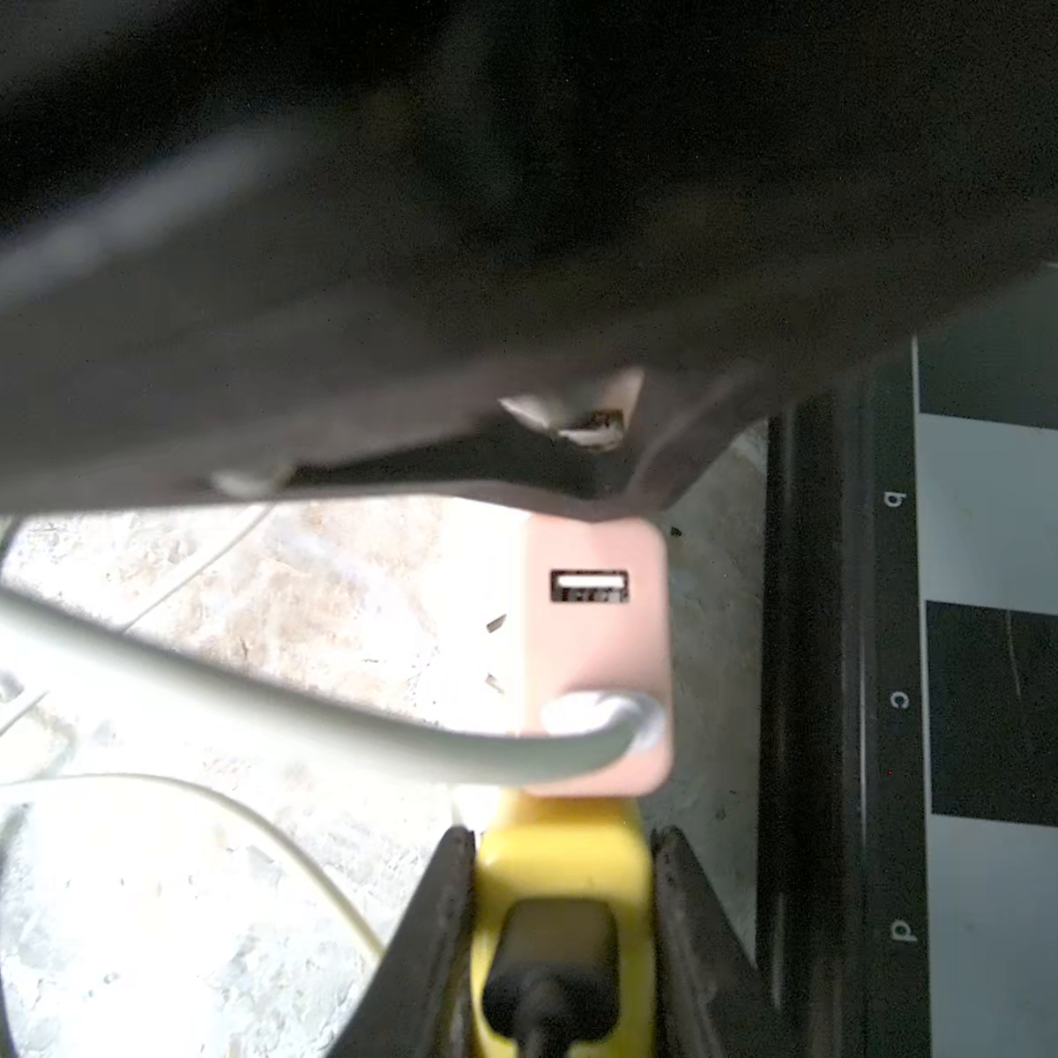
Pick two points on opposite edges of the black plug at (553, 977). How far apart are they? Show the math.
True size ~ 1.4 cm
Opposite edges: (488, 977), (617, 977)
Apparent size = 617 - 488 = 129 px
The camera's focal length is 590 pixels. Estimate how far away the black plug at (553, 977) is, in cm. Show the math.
Distance from the camera = focal length * true size / apparent size = 590 * 1.4 / 129 = 6.4 cm
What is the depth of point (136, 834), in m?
0.147
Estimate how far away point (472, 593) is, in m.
0.161
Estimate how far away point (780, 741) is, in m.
0.149
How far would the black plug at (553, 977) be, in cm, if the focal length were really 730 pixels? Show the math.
Distance from the camera = focal length * true size / apparent size = 730 * 1.4 / 129 = 7.9 cm
